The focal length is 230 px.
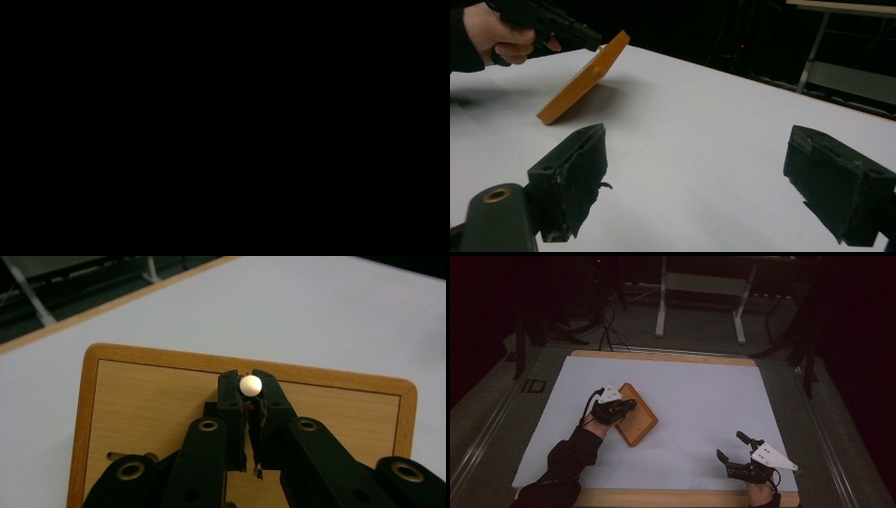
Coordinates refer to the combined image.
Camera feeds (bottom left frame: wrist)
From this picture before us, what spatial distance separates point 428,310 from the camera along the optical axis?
32.7cm

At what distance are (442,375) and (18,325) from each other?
5.824 feet

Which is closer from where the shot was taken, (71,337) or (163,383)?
(163,383)

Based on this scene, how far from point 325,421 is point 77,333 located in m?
0.308

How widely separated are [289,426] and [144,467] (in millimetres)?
43

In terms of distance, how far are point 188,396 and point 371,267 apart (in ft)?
1.594

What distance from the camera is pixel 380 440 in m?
0.097

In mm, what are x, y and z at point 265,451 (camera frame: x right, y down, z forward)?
(14, 23, 76)

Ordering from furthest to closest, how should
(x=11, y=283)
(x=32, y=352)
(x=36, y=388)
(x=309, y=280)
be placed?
(x=11, y=283), (x=309, y=280), (x=32, y=352), (x=36, y=388)

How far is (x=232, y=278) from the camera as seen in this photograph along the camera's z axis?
0.390 m

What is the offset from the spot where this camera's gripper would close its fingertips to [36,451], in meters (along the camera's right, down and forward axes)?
(-0.161, 0.049, 0.070)

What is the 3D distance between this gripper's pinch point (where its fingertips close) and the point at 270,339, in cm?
18.4

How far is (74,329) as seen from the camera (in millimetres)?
295

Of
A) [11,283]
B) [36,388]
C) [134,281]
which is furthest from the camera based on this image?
[134,281]

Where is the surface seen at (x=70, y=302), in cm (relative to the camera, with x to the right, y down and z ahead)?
(-100.7, -52.4, 148.8)

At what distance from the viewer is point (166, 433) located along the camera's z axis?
100 mm

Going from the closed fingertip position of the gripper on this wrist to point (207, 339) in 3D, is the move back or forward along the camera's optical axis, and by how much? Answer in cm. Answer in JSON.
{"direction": "forward", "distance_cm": 16.7}

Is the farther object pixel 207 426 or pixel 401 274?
pixel 401 274

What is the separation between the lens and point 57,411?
8.25 inches

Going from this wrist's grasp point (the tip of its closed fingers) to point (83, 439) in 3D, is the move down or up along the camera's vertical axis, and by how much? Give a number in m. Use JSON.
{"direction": "down", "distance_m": 0.018}

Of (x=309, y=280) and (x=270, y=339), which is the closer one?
(x=270, y=339)

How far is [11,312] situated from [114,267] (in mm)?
806

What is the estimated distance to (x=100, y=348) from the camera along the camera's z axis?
0.337ft

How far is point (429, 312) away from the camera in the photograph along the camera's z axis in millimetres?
323

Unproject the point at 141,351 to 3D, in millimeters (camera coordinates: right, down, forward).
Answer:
(-37, -14, 102)

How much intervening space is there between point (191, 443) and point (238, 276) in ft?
1.275

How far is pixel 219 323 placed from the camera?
0.302 meters
